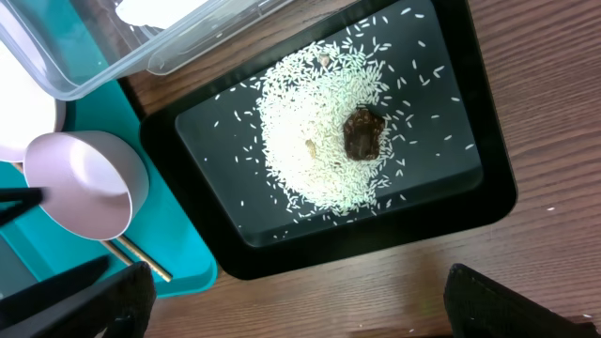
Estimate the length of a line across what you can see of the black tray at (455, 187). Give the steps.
Real size ≈ 19.9 cm
Opposite edges: (295, 36), (352, 254)
Apparent size = √((352 - 295)² + (254 - 36)²) = 225 px
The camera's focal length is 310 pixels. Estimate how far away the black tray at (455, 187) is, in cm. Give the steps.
Distance = focal length × real size / apparent size = 310 × 19.9 / 225 = 27.4 cm
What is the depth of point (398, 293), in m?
0.330
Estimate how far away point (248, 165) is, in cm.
30.2
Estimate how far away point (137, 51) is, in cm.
17.0
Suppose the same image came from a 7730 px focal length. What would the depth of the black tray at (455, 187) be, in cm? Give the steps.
Distance = focal length × real size / apparent size = 7730 × 19.9 / 225 = 683.7 cm
